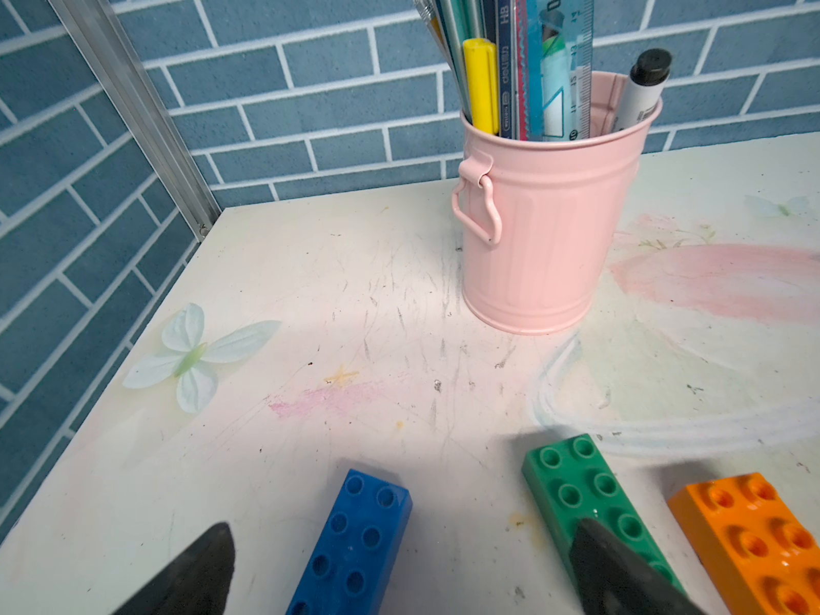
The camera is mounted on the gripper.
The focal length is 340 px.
- Compared with the jaws, is the light blue brick near column 347, row 150 on the left or the right?
= left
- how much do we shift the wrist sideways to center the fingers on the orange brick near column 764, row 560
In inches, please. Use signs: + is left.
= -5.3
- Is the gripper going to be short of the orange brick near column 764, row 560 even after moving 1 inch in the direction it points?
= nope
